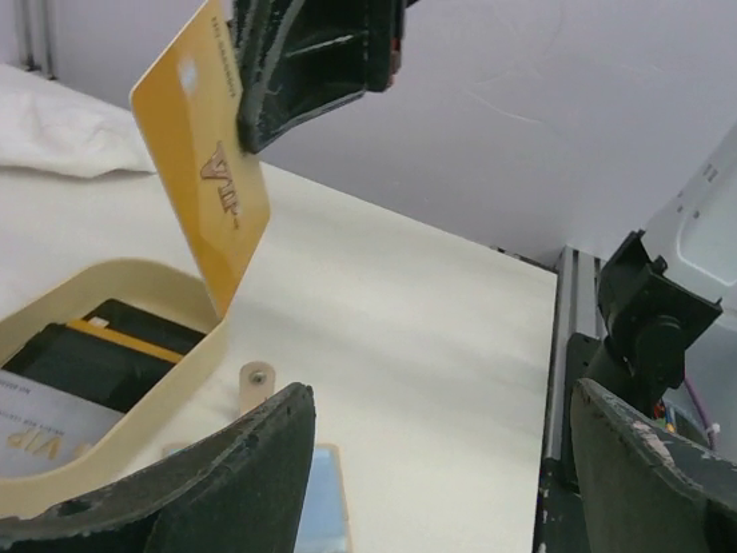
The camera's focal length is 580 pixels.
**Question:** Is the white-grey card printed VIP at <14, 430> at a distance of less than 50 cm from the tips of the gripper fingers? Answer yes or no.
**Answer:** yes

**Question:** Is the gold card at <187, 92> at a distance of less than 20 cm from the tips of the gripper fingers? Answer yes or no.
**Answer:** yes

